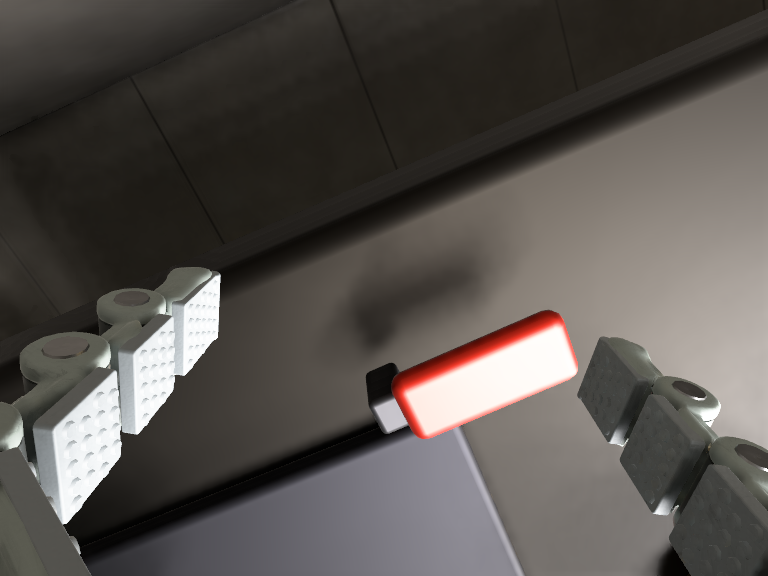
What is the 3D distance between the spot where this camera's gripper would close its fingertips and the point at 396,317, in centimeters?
11.3

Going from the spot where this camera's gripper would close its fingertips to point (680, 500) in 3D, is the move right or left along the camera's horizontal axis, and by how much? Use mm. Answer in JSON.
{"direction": "right", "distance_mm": 62}

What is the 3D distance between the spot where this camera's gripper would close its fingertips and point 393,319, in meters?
0.113

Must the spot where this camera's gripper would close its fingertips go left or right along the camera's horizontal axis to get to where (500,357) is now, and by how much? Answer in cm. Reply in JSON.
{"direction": "right", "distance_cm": 4.3}

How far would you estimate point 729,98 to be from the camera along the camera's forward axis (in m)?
0.237

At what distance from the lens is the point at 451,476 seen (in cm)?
28.1

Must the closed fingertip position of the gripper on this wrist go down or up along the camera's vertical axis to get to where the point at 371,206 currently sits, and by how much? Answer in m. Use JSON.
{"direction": "up", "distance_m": 0.057}

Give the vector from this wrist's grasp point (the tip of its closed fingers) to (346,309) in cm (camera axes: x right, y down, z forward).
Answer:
(-2.7, -0.3, 10.9)

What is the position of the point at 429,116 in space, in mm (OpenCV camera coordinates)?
(92, -348, 970)

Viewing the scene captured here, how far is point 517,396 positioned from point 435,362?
0.133ft

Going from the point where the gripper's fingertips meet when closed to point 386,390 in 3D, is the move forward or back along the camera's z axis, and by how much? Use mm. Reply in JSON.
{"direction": "forward", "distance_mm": 71}

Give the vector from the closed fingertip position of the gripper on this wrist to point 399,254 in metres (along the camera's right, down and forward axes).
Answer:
(0.001, -0.032, 0.100)

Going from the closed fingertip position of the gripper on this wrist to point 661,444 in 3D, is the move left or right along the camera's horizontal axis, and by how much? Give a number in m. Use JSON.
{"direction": "right", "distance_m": 0.058}

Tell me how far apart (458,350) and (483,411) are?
0.102 feet

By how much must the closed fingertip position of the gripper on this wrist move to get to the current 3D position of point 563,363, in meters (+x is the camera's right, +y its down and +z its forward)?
(0.071, 0.018, 0.060)

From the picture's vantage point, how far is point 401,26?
0.908 m

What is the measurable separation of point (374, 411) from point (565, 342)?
0.294ft

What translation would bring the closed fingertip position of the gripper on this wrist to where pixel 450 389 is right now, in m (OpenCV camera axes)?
(0.022, 0.029, 0.059)

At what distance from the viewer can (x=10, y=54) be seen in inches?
22.12

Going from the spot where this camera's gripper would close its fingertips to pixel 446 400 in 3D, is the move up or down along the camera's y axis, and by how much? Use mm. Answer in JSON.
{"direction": "down", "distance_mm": 35}
